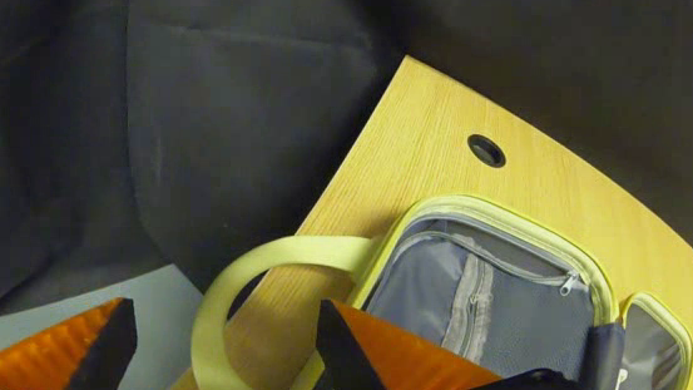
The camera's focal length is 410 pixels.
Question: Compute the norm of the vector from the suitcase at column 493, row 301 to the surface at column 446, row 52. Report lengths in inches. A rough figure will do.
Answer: As the crow flies, the suitcase at column 493, row 301 to the surface at column 446, row 52 is 16 in.

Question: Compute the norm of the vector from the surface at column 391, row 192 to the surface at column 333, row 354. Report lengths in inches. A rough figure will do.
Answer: As the crow flies, the surface at column 391, row 192 to the surface at column 333, row 354 is 11 in.

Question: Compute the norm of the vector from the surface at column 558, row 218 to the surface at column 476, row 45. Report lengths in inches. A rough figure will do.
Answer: As the crow flies, the surface at column 558, row 218 to the surface at column 476, row 45 is 11 in.

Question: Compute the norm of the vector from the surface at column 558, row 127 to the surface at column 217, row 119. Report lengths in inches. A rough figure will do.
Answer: As the crow flies, the surface at column 558, row 127 to the surface at column 217, row 119 is 22 in.

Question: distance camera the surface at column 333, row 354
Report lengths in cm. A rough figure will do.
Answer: The surface at column 333, row 354 has a depth from the camera of 13 cm.

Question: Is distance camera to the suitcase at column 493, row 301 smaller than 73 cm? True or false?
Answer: True.

